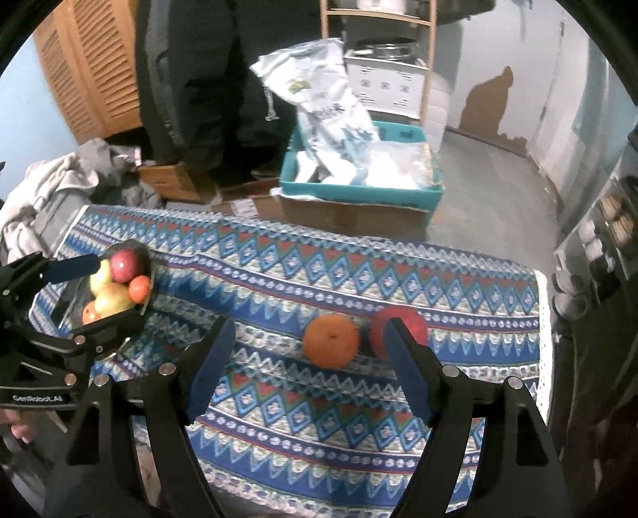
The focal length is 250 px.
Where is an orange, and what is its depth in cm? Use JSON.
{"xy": [331, 338], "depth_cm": 26.0}
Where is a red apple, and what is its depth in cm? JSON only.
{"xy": [125, 261], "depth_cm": 33.1}
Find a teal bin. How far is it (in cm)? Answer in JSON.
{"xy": [426, 198], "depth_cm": 46.1}
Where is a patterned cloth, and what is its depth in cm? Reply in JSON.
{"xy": [295, 438], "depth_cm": 23.8}
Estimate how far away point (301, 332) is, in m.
0.316
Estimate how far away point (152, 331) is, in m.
0.317
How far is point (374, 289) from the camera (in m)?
0.335
